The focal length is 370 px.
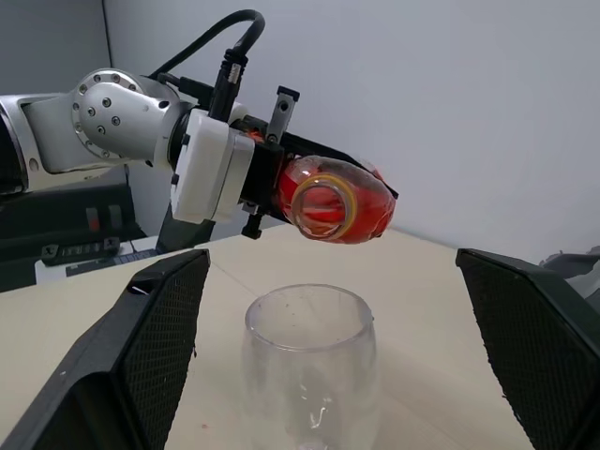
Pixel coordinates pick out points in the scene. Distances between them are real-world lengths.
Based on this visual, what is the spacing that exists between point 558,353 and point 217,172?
5.57 inches

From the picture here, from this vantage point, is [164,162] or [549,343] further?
[164,162]

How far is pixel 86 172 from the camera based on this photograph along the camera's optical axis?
26.5 centimetres

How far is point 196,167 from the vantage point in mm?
165

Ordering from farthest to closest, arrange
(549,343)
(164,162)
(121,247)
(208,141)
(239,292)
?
(121,247) > (239,292) > (164,162) > (208,141) > (549,343)

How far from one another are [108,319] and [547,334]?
7.8cm

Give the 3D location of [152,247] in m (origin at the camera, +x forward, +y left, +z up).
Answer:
(1.088, 0.421, -0.068)

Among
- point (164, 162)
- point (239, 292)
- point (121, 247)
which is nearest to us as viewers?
point (164, 162)

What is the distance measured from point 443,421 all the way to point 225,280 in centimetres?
37.8

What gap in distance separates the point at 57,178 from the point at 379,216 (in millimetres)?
222

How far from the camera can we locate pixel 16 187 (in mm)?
244

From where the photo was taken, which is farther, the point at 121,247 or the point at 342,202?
the point at 121,247

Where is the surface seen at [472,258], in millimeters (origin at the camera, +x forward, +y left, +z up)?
(93, -45, -8)

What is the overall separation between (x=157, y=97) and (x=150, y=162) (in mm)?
40

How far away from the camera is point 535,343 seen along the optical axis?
0.227ft

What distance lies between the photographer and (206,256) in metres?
0.100

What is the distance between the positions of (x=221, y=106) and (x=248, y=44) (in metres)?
0.038

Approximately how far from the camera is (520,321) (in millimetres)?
74

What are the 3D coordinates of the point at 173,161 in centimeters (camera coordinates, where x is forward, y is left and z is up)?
(22.1, 7.3, 3.8)

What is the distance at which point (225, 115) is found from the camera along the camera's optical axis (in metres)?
0.179

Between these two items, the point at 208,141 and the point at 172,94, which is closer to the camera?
the point at 208,141

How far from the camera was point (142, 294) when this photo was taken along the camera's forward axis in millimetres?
71

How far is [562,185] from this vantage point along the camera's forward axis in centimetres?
55.2
